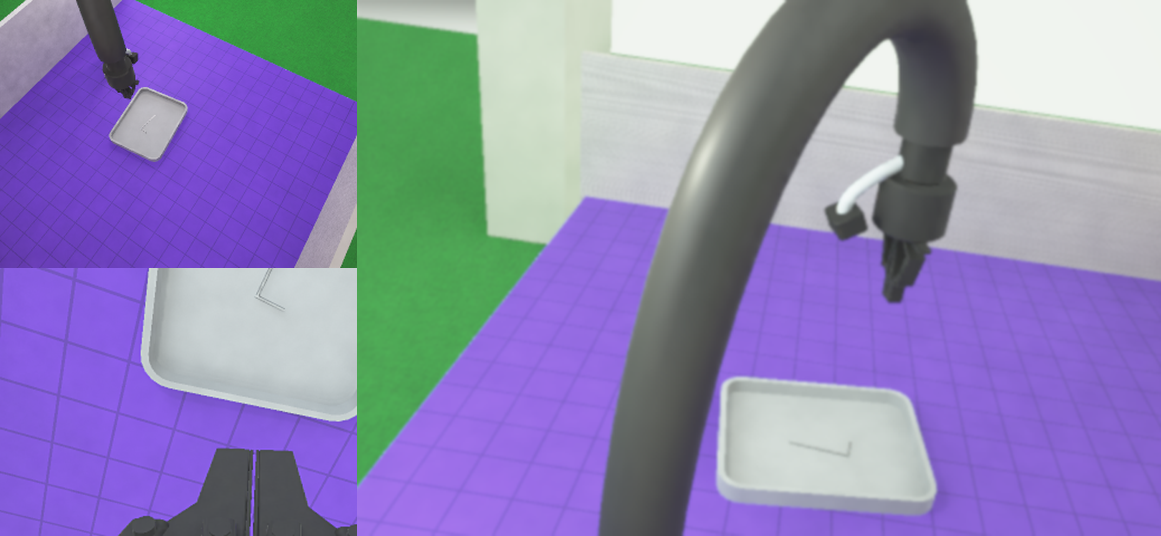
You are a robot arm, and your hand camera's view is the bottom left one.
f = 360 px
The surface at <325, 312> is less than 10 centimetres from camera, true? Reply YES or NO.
NO
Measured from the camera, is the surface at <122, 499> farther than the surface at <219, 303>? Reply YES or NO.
YES
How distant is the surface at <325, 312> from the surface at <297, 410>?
~9.4 centimetres
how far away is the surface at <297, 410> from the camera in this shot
~32.3 centimetres
